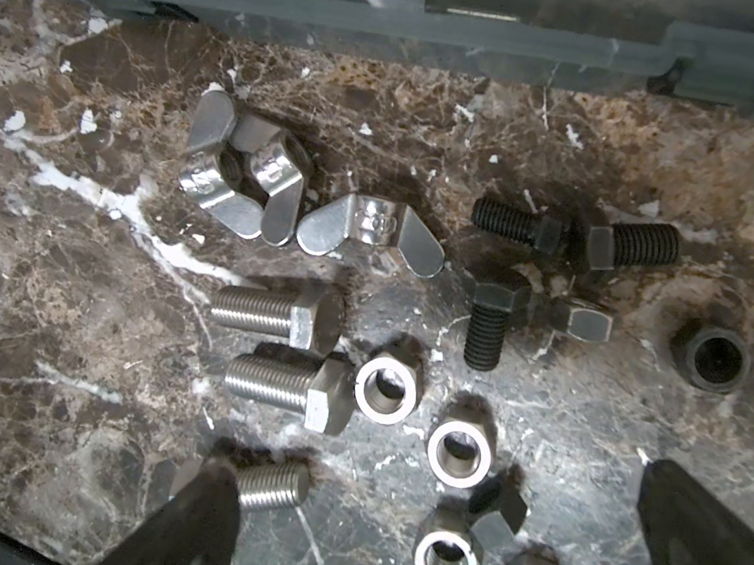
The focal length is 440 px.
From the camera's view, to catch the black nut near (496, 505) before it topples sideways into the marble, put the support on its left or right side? left
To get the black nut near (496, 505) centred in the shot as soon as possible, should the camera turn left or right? right
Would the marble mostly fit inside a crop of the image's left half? yes
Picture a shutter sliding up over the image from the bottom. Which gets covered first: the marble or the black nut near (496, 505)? the black nut
